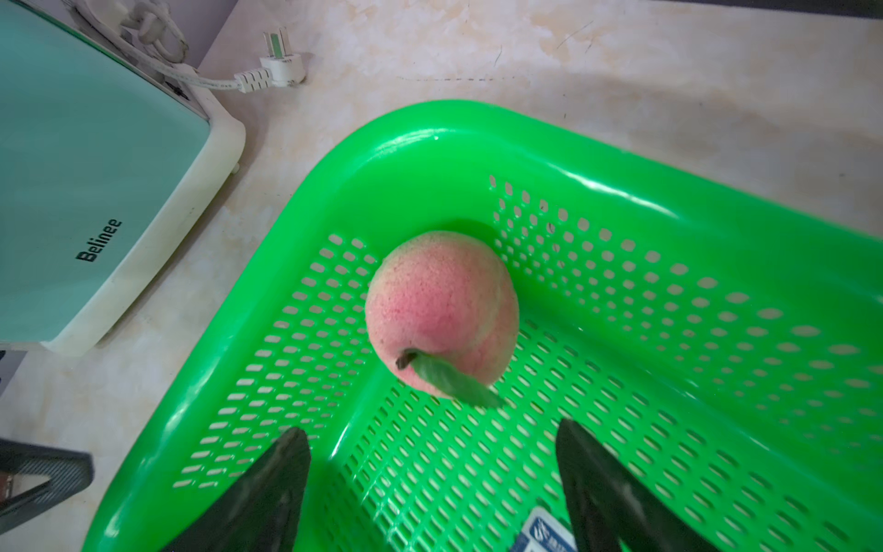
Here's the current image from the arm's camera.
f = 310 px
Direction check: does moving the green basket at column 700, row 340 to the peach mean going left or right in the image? Left
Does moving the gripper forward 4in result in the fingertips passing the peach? Yes
